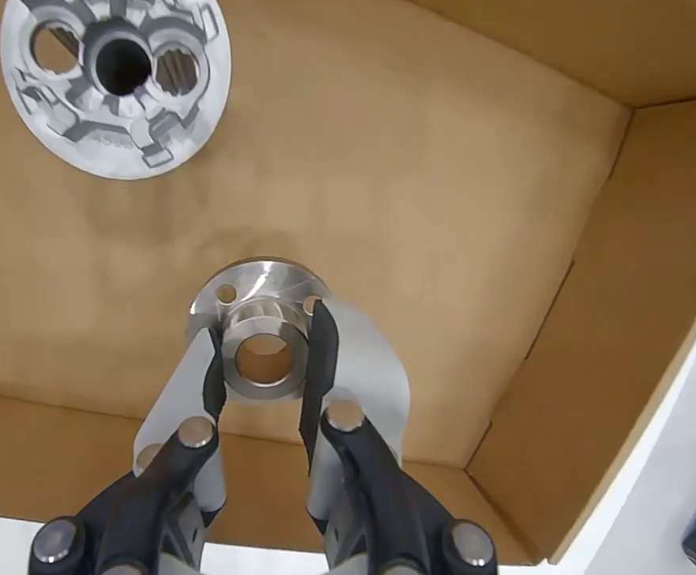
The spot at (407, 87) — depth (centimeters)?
17.8 centimeters.

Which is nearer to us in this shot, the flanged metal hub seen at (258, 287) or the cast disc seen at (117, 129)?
The cast disc.

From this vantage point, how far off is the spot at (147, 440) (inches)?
3.1 inches.

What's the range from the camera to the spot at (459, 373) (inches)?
8.8 inches.

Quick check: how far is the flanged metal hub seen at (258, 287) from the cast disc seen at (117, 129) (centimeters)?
6.3 centimeters.

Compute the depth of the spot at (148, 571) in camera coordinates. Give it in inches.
2.0 inches.

